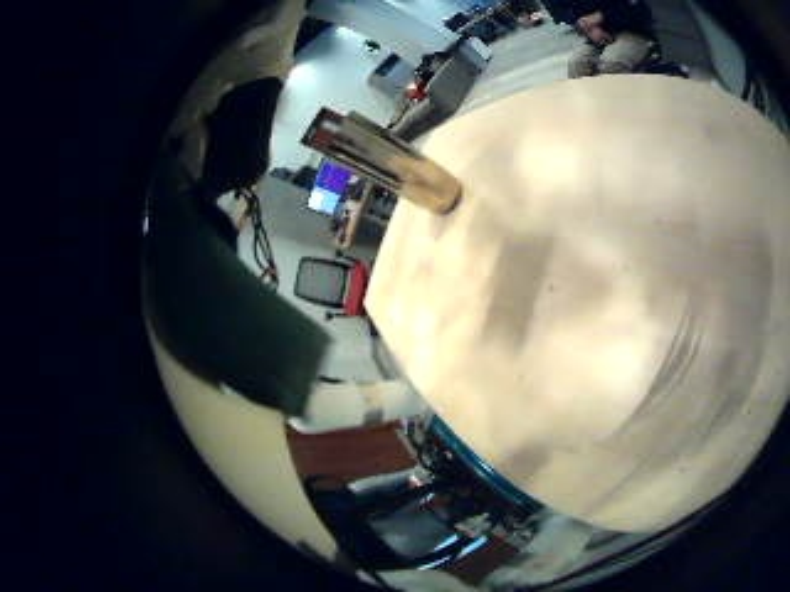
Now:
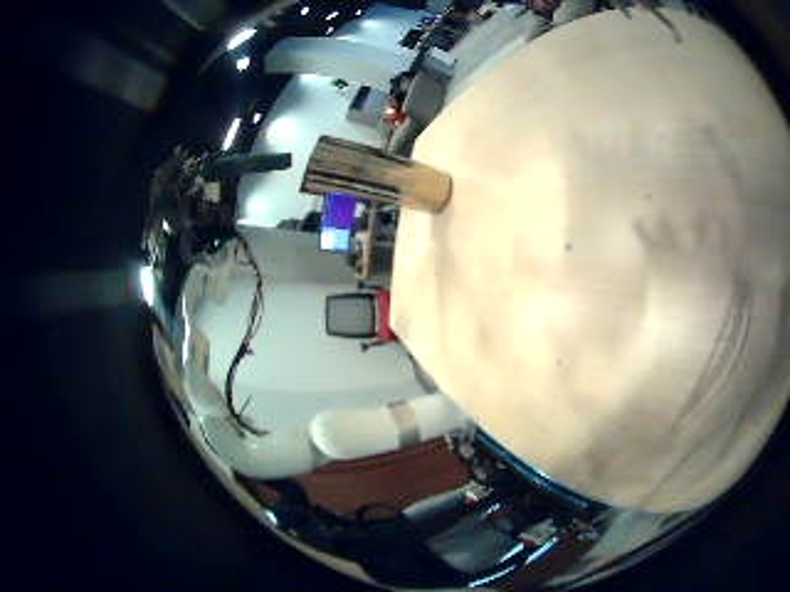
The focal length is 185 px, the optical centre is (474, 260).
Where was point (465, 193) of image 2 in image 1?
[471, 205]
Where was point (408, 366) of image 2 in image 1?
[367, 344]
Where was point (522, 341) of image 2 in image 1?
[492, 354]
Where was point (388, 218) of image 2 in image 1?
[381, 192]
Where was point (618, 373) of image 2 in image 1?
[566, 399]
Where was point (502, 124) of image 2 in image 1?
[523, 151]
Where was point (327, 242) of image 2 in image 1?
[314, 202]
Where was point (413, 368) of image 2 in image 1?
[371, 347]
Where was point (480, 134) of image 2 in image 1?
[499, 152]
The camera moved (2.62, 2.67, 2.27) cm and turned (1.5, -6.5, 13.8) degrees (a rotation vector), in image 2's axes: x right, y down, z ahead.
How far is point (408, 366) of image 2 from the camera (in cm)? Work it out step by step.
Same point in image 1: (367, 344)
Lens distortion: too large to triangulate
Estimated depth ~ 205.7 cm
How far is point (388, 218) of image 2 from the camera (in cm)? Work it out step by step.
Same point in image 1: (381, 192)
Lens distortion: too large to triangulate
Estimated depth ~ 188.1 cm
